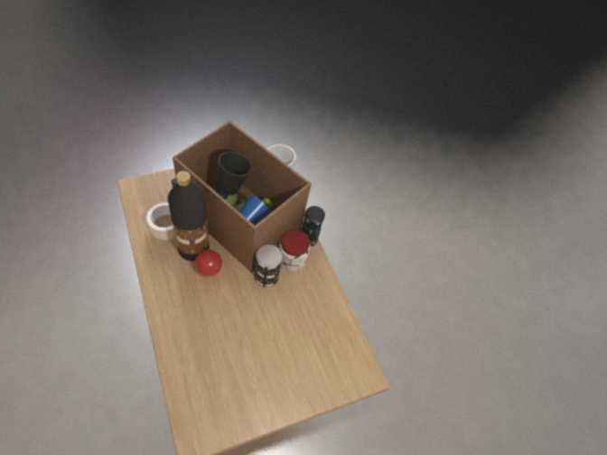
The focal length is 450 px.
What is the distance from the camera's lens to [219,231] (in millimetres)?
1189

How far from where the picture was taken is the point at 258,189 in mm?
1315

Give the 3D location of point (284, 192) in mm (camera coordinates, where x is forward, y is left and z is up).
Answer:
(1228, 54, 96)

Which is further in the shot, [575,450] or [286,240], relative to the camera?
[575,450]

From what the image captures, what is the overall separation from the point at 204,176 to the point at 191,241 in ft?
0.795

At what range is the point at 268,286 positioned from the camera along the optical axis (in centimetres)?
118.5

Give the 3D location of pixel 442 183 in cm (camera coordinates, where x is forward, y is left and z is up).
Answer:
(245.8, -73.8, 23.5)

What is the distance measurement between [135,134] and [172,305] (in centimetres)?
154.8

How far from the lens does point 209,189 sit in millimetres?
1073

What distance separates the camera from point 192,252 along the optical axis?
3.818ft

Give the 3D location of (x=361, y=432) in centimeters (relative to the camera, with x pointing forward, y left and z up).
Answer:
(170.6, -21.8, -77.5)

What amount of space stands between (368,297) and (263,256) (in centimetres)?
102.9

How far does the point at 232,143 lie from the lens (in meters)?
1.263

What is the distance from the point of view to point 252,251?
1.115m

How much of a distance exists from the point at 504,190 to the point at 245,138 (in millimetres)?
1784

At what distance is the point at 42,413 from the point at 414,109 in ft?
8.055

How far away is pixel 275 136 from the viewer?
249.7cm

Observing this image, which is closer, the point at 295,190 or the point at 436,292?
the point at 295,190

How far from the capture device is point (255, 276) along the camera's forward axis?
118.2 centimetres

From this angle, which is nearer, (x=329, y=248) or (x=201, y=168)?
(x=201, y=168)

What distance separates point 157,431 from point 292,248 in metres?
0.968
